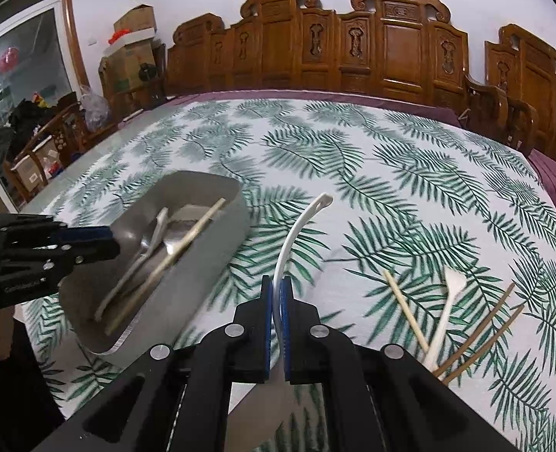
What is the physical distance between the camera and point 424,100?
2.895 feet

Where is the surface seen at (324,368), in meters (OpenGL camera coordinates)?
(0.015, -0.047, -0.067)

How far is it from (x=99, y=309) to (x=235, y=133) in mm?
414

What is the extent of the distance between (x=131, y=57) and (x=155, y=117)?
1310 millimetres

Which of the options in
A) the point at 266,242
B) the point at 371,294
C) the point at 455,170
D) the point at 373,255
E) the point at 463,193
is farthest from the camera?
the point at 455,170

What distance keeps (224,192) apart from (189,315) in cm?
13.5

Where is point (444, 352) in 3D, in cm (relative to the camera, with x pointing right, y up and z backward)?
(13.5, -10.2, -13.6)

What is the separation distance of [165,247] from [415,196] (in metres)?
0.314

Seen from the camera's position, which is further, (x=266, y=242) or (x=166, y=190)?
(x=166, y=190)

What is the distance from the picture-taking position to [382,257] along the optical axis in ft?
0.702

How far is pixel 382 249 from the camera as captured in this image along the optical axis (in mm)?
221

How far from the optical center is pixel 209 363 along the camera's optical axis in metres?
0.062

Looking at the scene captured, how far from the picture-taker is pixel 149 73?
141.1 centimetres

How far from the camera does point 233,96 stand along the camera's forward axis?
1257mm

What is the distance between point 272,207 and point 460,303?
9.11 inches

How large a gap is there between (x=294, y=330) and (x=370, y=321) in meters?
0.118

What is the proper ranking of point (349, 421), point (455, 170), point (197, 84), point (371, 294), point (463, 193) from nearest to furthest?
point (349, 421)
point (371, 294)
point (463, 193)
point (455, 170)
point (197, 84)

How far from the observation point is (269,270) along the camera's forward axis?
0.721ft

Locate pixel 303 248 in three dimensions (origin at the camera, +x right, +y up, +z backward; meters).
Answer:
(0.026, -0.022, -0.235)

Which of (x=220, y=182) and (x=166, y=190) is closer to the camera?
(x=220, y=182)

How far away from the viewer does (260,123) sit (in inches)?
19.79

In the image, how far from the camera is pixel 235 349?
2.86 inches

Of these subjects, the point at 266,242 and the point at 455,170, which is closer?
the point at 266,242
